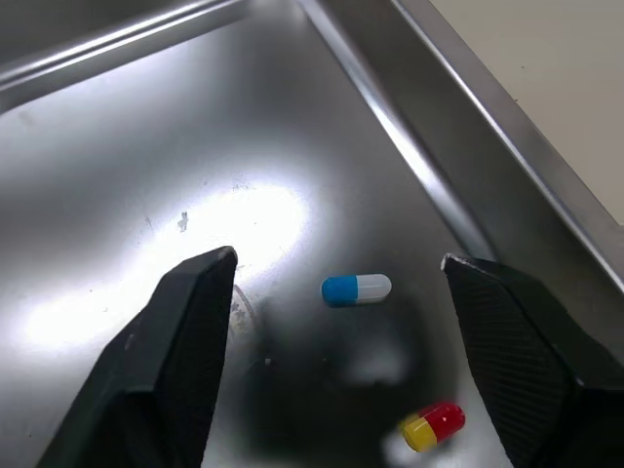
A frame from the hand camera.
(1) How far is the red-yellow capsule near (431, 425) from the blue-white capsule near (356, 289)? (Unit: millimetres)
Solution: 44mm
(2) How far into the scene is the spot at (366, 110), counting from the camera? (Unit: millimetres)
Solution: 152mm
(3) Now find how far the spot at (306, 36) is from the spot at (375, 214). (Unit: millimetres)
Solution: 88mm
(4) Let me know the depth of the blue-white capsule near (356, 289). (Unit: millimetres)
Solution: 122mm
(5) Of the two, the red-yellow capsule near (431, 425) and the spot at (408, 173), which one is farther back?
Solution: The spot at (408, 173)
